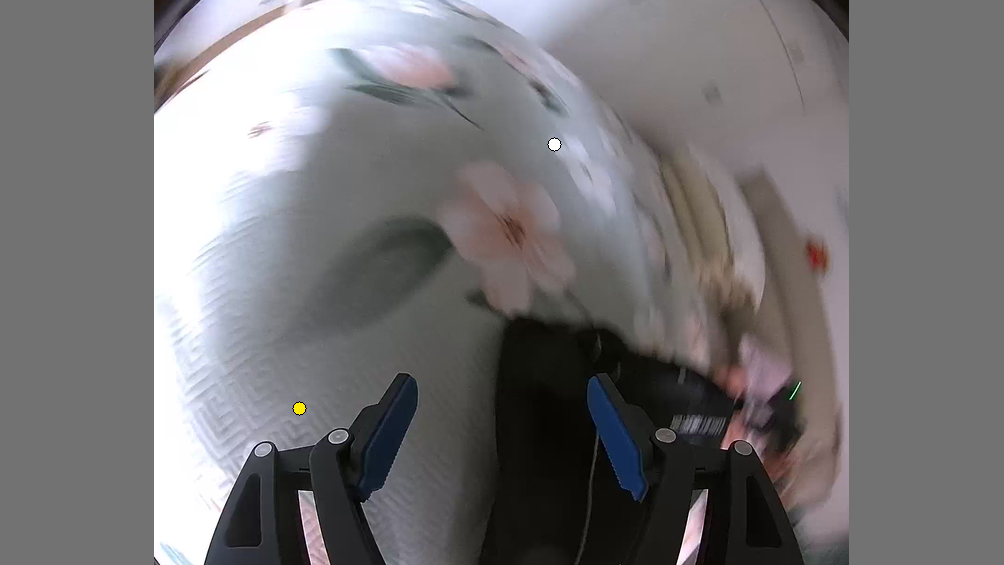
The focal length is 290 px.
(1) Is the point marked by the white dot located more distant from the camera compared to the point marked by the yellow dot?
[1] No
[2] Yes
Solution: 2
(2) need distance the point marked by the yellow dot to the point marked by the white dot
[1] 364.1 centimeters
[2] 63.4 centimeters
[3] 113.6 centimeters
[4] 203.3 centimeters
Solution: 2
